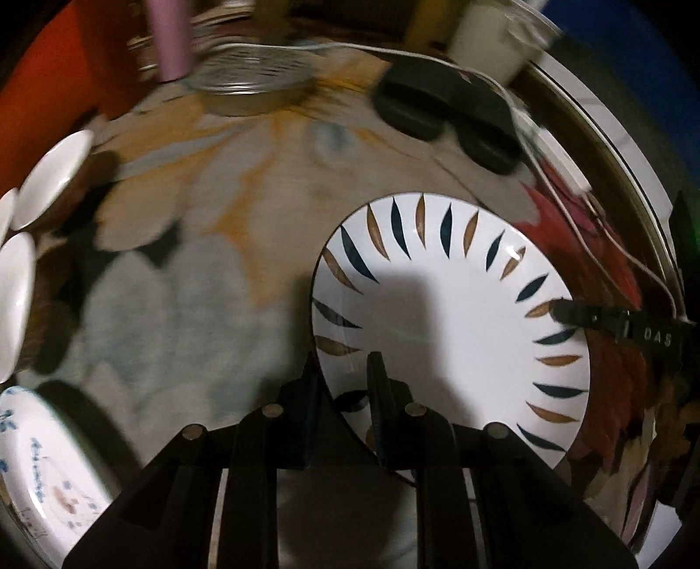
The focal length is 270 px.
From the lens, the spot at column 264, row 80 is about 7 inches away.
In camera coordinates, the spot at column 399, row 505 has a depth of 5 inches.
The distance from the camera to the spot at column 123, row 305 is 5 inches.
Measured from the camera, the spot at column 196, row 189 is 7 inches away.
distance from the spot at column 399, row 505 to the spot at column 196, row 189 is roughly 10 inches
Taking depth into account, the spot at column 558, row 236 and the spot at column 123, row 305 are 17 inches apart.
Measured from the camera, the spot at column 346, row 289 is 6 inches away.
